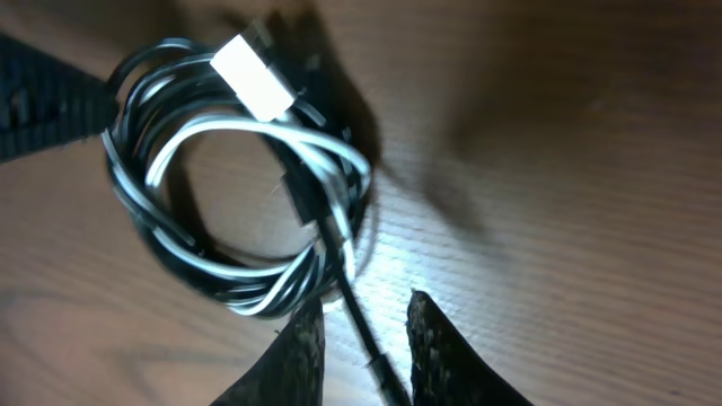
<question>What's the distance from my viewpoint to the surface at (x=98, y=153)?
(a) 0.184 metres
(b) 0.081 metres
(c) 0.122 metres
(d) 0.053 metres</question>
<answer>a</answer>
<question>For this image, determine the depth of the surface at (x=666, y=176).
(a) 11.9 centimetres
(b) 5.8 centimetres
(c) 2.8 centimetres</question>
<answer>a</answer>
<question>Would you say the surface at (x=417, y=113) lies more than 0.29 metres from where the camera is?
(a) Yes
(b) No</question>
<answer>b</answer>
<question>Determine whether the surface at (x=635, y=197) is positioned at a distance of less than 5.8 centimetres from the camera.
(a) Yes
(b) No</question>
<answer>b</answer>
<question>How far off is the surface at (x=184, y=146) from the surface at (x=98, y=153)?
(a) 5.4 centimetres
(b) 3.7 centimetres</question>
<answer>a</answer>
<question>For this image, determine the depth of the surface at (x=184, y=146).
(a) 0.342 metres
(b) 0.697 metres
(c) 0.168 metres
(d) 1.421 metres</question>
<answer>c</answer>
